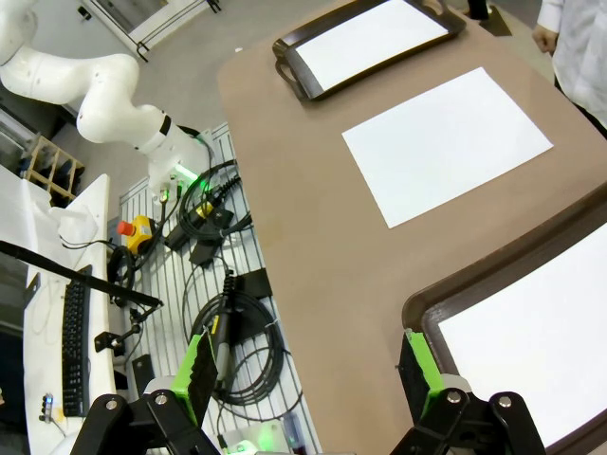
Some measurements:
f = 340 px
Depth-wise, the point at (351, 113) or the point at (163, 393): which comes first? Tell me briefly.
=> I'd say the point at (163, 393).
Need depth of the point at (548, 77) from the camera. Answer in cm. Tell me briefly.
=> It's roughly 132.0 centimeters from the lens.
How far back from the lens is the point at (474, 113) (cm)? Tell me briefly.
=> Roughly 49.7 centimeters.
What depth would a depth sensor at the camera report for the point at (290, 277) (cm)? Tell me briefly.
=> 52.2 centimeters or so.
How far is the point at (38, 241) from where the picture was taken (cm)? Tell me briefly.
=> Somewhere near 73.7 centimeters.
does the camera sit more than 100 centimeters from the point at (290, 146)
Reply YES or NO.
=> NO
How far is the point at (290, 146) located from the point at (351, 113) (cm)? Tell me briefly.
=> The distance is about 13.0 centimeters.
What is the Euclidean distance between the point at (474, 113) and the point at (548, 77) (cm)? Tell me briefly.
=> That's roughly 142.4 centimeters.
